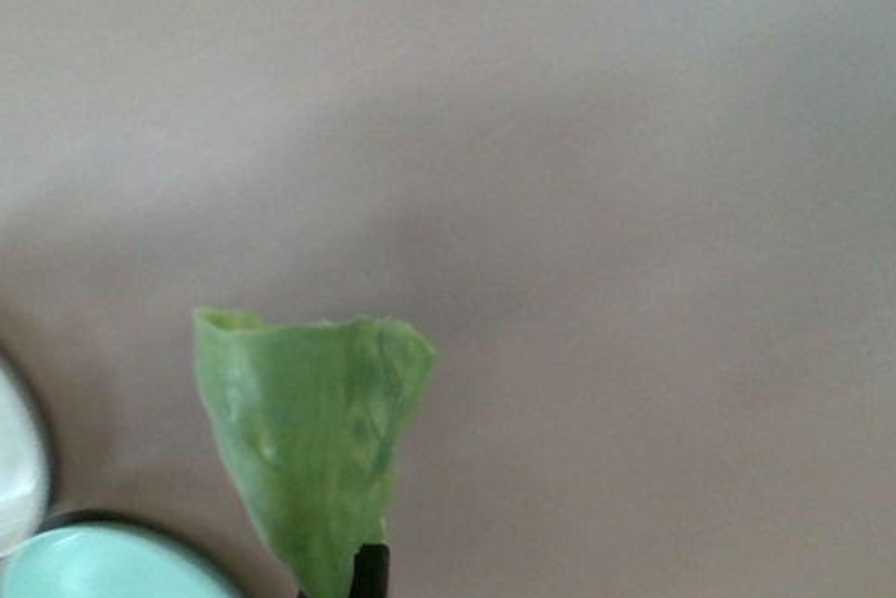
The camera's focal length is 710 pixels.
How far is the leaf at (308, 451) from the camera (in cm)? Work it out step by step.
Real size ≈ 5.1 cm
Opposite edges: (302, 590), (315, 325)
Size in pixels = √((315 - 302)² + (590 - 325)²) = 265 px
Depth = focal length · real size / size in pixels = 710 · 5.1 / 265 = 13.7 cm
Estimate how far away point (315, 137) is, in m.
0.32
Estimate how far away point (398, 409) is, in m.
0.16
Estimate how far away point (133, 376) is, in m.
0.40
